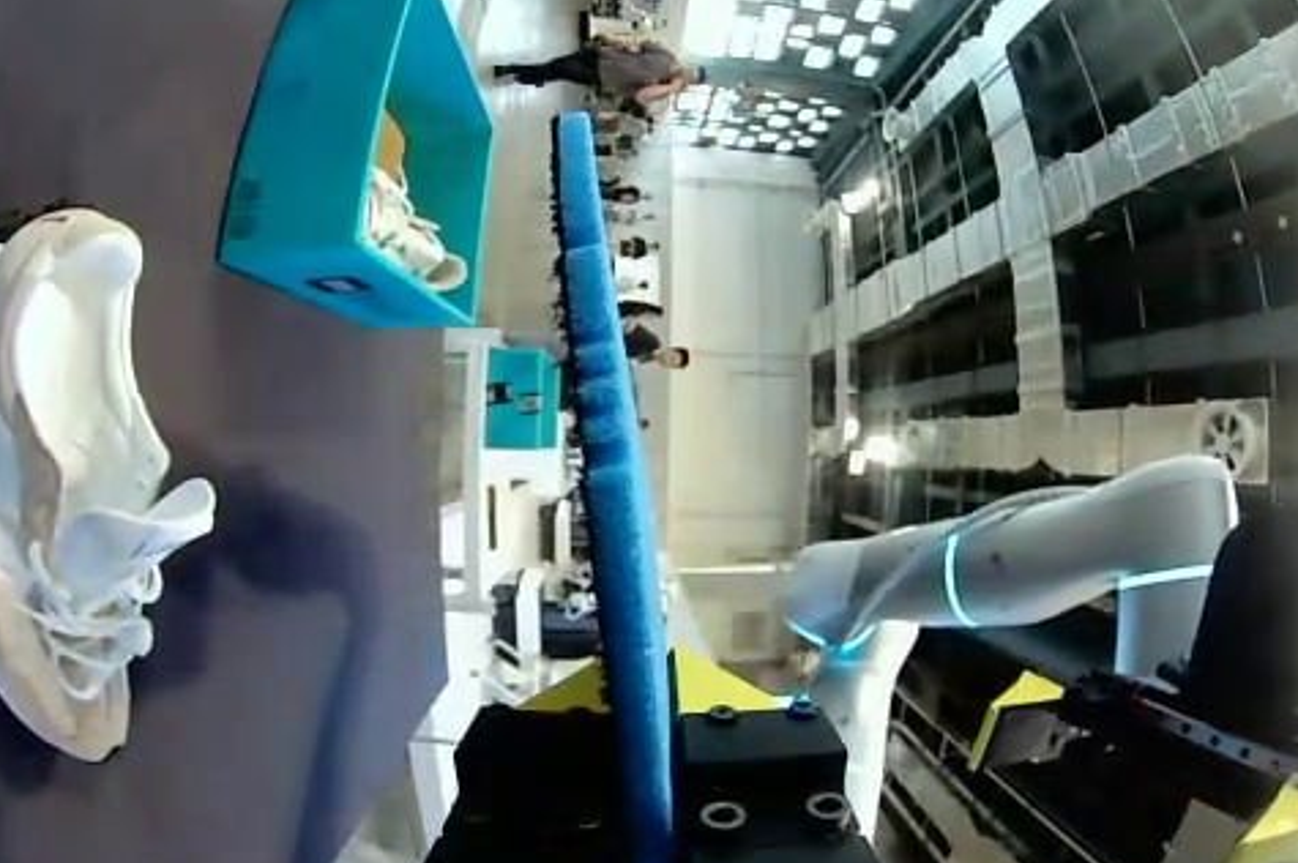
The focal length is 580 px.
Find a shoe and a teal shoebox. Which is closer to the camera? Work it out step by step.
Shoe: pixel (397, 225), depth ≈ 52.3 cm
Teal shoebox: pixel (523, 389), depth ≈ 157.2 cm
Comparison: 52.3 < 157.2
Answer: shoe
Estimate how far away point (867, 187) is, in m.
8.541
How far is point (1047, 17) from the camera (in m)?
4.499
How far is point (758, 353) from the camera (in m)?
8.506
